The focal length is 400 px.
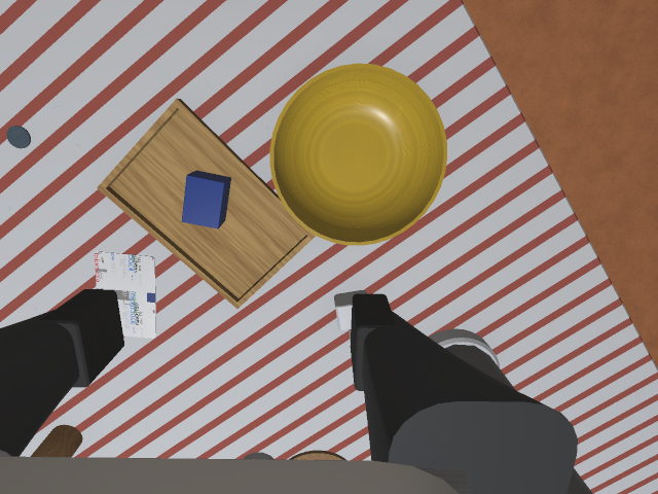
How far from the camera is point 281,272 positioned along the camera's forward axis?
0.38 metres

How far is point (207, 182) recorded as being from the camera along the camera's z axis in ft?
1.04

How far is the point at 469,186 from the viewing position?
363 millimetres

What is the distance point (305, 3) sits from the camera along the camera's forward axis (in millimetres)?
312

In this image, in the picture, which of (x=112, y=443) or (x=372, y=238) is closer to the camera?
(x=372, y=238)

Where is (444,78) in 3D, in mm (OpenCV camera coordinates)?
(97, -140, 333)

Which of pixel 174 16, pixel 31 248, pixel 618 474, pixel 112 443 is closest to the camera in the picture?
pixel 174 16

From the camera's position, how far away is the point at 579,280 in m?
0.40

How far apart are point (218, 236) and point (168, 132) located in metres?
0.10

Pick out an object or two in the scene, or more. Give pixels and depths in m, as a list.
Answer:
- bowl [358, 154]: 0.345 m
- coin [19, 137]: 0.331 m
- card [131, 289]: 0.378 m
- cylinder [60, 443]: 0.402 m
- tray [249, 214]: 0.358 m
- block [206, 199]: 0.323 m

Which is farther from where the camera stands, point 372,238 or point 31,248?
point 31,248

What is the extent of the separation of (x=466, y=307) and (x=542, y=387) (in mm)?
137

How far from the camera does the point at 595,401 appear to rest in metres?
0.44

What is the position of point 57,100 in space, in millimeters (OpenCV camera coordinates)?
(-222, -119, 325)

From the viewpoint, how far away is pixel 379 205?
0.35 meters

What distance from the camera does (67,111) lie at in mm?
328

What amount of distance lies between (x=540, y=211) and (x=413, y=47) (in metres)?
0.19

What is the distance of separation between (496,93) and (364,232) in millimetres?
162
